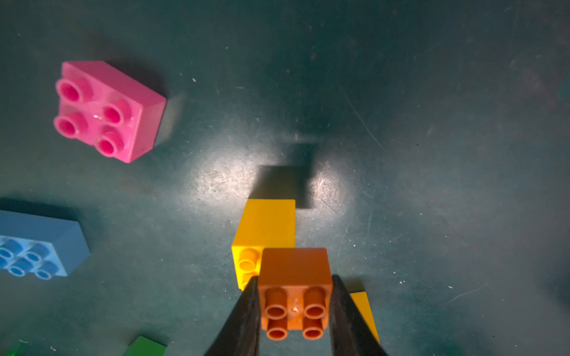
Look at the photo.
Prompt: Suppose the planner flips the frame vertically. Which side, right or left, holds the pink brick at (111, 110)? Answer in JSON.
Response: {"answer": "left"}

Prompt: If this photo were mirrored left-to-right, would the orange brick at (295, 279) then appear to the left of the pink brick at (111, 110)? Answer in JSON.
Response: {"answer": "yes"}

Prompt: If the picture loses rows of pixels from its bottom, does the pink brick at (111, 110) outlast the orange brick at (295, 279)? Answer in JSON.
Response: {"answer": "yes"}

